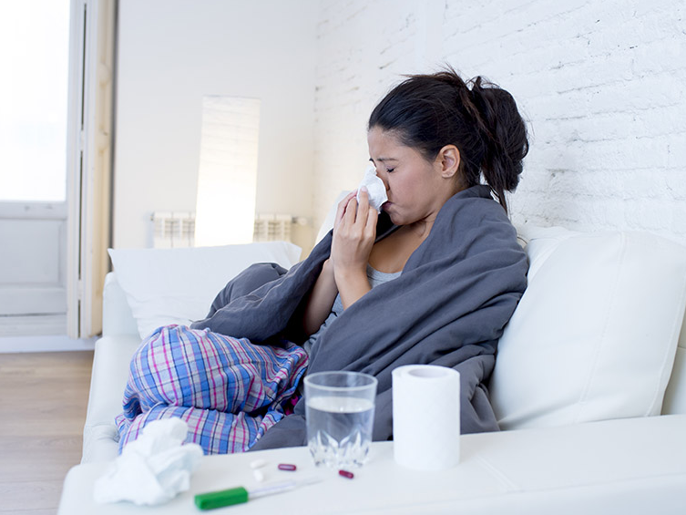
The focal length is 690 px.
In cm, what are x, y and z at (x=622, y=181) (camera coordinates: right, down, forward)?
(64, -17, 157)

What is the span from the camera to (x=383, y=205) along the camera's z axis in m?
1.56

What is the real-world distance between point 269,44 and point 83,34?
3.40 ft

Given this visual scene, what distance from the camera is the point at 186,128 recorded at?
13.1ft

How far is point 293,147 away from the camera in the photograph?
13.8ft

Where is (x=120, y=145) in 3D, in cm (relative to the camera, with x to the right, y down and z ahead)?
(-127, -64, 393)

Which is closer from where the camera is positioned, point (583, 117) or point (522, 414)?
point (522, 414)

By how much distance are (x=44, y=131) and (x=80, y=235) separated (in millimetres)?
717

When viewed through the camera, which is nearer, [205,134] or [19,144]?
[205,134]

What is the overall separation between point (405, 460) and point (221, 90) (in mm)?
3528

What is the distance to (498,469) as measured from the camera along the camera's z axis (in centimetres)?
83

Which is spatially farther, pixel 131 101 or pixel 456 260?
pixel 131 101

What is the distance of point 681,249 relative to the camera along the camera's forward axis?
1105 mm

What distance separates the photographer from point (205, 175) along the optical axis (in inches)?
130

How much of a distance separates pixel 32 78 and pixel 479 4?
2.83 meters

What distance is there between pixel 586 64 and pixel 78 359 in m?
3.13

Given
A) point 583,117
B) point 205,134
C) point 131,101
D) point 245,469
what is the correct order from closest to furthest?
point 245,469 < point 583,117 < point 205,134 < point 131,101

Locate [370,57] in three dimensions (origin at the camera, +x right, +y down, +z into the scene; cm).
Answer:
(13, -96, 331)

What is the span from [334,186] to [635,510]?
305cm

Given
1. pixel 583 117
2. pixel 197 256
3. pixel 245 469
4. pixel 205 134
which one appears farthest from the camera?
pixel 205 134

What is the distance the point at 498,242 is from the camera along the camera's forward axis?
1.32 m

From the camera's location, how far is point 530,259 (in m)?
1.38

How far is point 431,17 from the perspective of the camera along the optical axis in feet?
8.48
